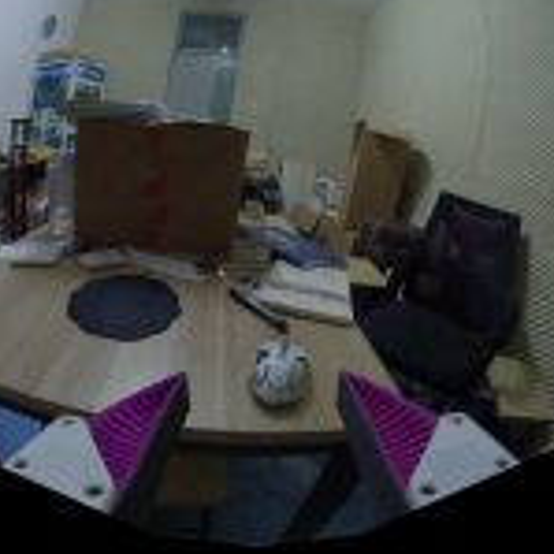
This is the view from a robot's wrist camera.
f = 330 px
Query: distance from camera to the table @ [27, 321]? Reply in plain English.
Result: The range from the camera to the table @ [27, 321] is 0.39 meters.
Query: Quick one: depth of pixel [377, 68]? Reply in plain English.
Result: From where the picture was taken, pixel [377, 68] is about 2.95 meters away.
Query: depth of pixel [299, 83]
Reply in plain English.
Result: Along the camera's viewing axis, pixel [299, 83] is 3.42 meters out.
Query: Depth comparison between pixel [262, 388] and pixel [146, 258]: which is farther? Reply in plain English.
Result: Given pixel [262, 388] and pixel [146, 258], the farther one from the lens is pixel [146, 258].
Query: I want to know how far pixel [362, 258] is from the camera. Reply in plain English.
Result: Relative to the camera, pixel [362, 258] sits at a depth of 2.05 meters.
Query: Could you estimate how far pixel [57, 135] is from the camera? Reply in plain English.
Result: The photo places pixel [57, 135] at a depth of 2.64 meters.
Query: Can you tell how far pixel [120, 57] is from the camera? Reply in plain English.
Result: In this image, the depth of pixel [120, 57] is roughly 3.04 meters.
